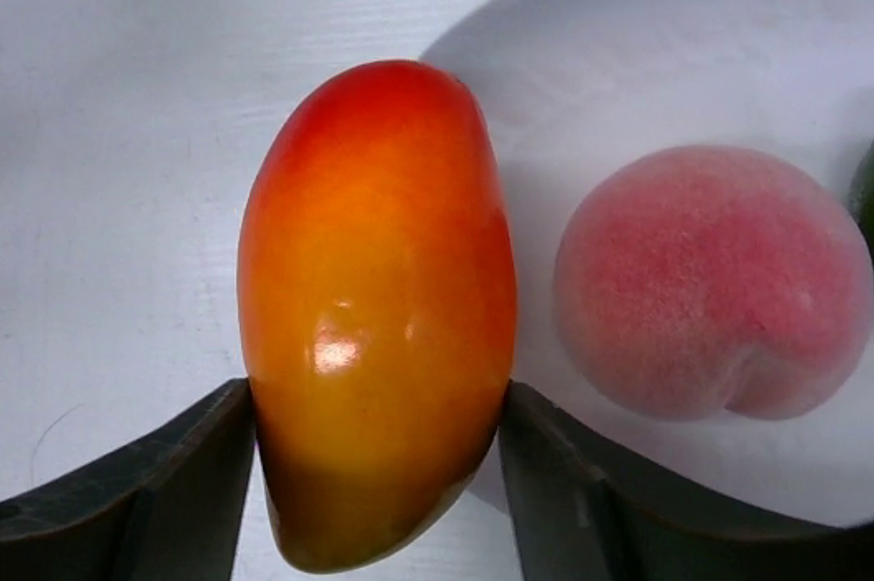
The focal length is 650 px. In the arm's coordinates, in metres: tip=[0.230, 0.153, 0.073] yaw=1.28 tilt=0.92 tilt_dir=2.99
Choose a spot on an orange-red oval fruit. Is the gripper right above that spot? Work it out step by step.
Orange-red oval fruit: at (379, 309)
Where the gripper would land: (376, 392)
Gap right in the image ≈ 0.006 m
Gap up in the image ≈ 0.018 m
Image right, in the arm's axes = (cos(yaw), sin(yaw)) = (cos(1.28), sin(1.28)) = (0.287, 0.958)
Image up, in the arm's axes = (-sin(yaw), cos(yaw)) = (-0.958, 0.287)
Move = gap right · image right + gap up · image up = 0.006 · (0.287, 0.958) + 0.018 · (-0.958, 0.287) = (-0.016, 0.011) m
Target = tip + move = (0.230, 0.153) + (-0.016, 0.011) = (0.214, 0.164) m
Length of the move = √((-0.016)² + 0.011²) = 0.019 m
Lined up (within 0.02 m)? 0.019 < 0.02, so yes
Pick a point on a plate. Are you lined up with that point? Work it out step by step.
Plate: at (712, 45)
Where the gripper would land: (376, 392)
Gap right in the image ≈ 0.091 m
Gap up in the image ≈ 0.099 m
Image right, in the arm's axes = (cos(yaw), sin(yaw)) = (cos(1.28), sin(1.28)) = (0.287, 0.958)
Image up, in the arm's axes = (-sin(yaw), cos(yaw)) = (-0.958, 0.287)
Move = gap right · image right + gap up · image up = 0.091 · (0.287, 0.958) + 0.099 · (-0.958, 0.287) = (-0.069, 0.116) m
Target = tip + move = (0.230, 0.153) + (-0.069, 0.116) = (0.161, 0.269) m
Length of the move = √((-0.069)² + 0.116²) = 0.135 m
Lined up (within 0.02 m)? 0.135 ≥ 0.02, so no
